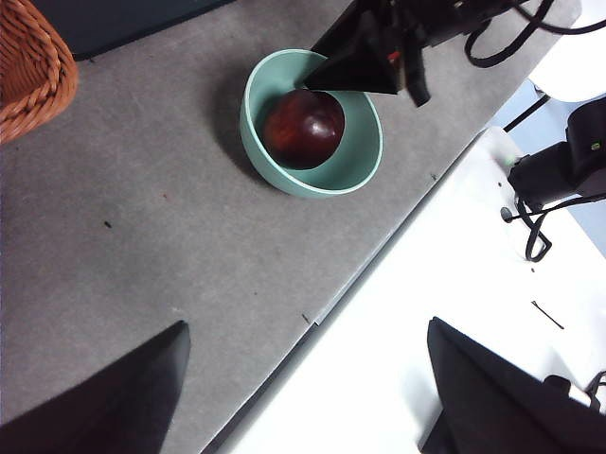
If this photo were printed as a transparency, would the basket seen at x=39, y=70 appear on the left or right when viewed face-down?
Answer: Right
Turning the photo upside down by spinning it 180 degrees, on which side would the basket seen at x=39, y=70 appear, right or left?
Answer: Right
